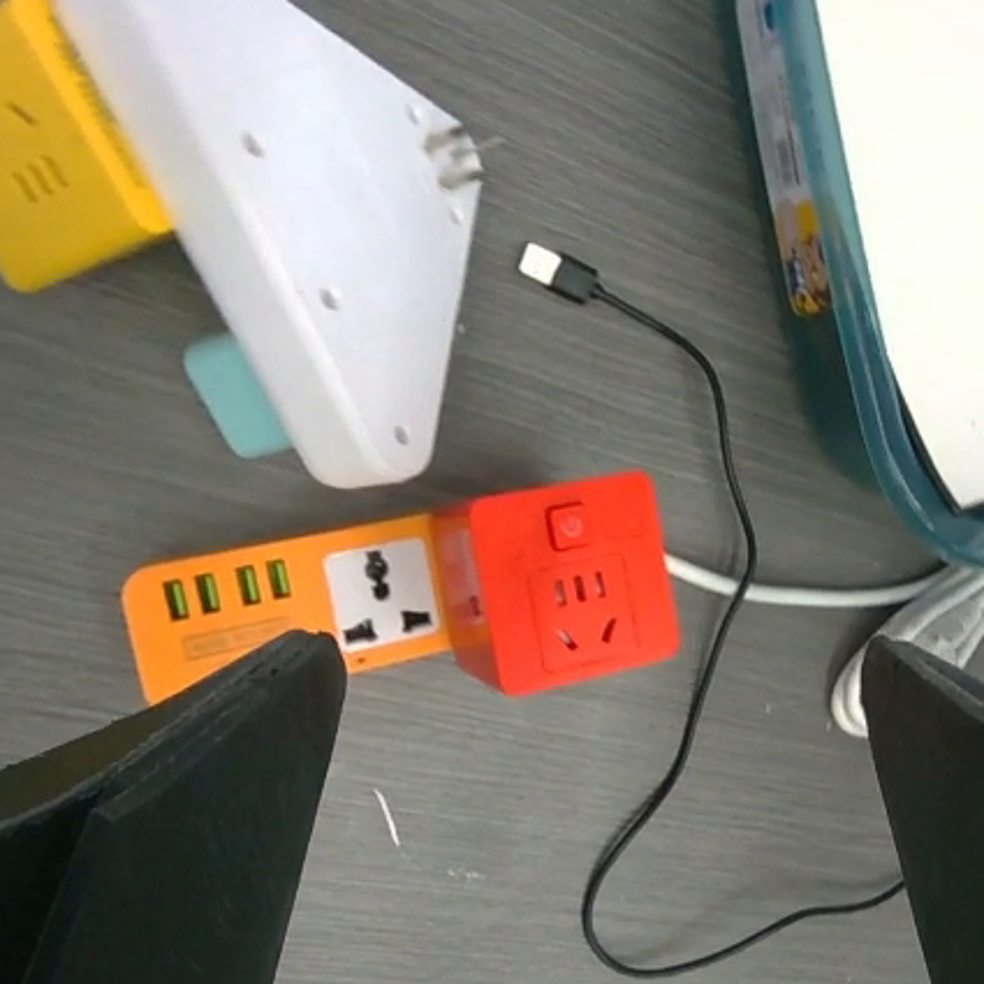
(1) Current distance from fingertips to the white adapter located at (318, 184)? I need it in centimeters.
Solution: The white adapter located at (318, 184) is 17.2 centimeters away.
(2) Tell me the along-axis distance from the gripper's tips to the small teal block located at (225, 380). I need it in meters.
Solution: Still 0.140 meters.
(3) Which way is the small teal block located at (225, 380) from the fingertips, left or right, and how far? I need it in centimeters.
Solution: I'd say 11.9 centimeters to the left.
